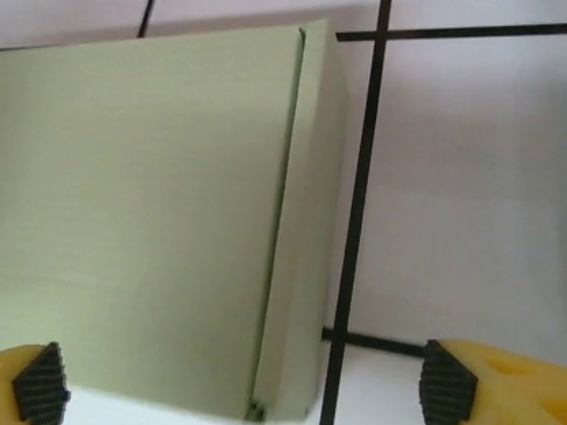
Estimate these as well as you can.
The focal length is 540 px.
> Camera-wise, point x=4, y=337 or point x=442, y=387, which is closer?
point x=442, y=387
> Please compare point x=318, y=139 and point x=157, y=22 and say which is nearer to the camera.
point x=318, y=139
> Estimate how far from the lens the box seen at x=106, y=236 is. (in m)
0.147
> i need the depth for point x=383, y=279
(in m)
0.160
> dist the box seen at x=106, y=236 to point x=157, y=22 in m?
0.110
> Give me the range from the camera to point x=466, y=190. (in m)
0.160
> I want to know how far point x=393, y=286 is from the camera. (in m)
0.159
